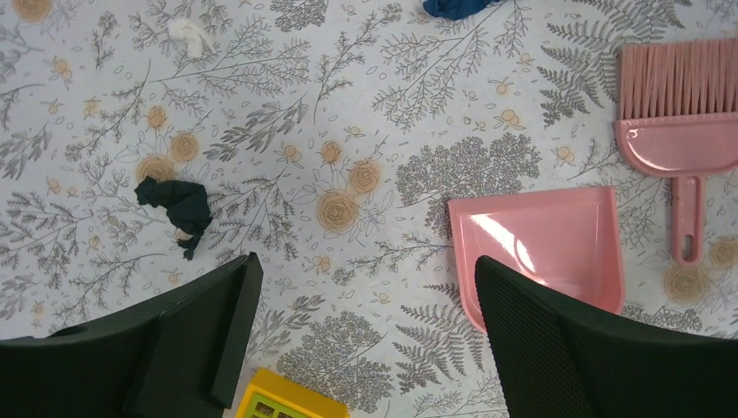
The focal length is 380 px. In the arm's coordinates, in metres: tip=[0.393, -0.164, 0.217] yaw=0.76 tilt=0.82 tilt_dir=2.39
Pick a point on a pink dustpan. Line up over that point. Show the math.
Pink dustpan: pixel (546, 231)
Where the gripper would land: (380, 222)
Offset right in the picture ≈ 0.153 m
Offset up in the picture ≈ -0.006 m
Picture right, in the arm's axes = (cos(yaw), sin(yaw)) = (cos(0.76), sin(0.76)) = (0.725, 0.689)
Picture up, in the arm's axes = (-sin(yaw), cos(yaw)) = (-0.689, 0.725)
Move = offset right · picture right + offset up · picture up = 0.153 · (0.725, 0.689) + (-0.006) · (-0.689, 0.725) = (0.115, 0.101) m
Goal = tip + move = (0.393, -0.164) + (0.115, 0.101) = (0.508, -0.063) m
Length of the move = √(0.115² + 0.101²) = 0.153 m
Lined up to begin with (within 0.02 m)? 0.153 ≥ 0.02, so no
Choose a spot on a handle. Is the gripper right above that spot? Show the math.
Handle: pixel (687, 186)
Where the gripper would land: (380, 222)
Offset right in the picture ≈ 0.275 m
Offset up in the picture ≈ 0.035 m
Picture right, in the arm's axes = (cos(yaw), sin(yaw)) = (cos(0.76), sin(0.76)) = (0.725, 0.689)
Picture up, in the arm's axes = (-sin(yaw), cos(yaw)) = (-0.689, 0.725)
Move = offset right · picture right + offset up · picture up = 0.275 · (0.725, 0.689) + 0.035 · (-0.689, 0.725) = (0.175, 0.215) m
Goal = tip + move = (0.393, -0.164) + (0.175, 0.215) = (0.568, 0.051) m
Length of the move = √(0.175² + 0.215²) = 0.277 m
Lined up (within 0.02 m)? 0.277 ≥ 0.02, so no
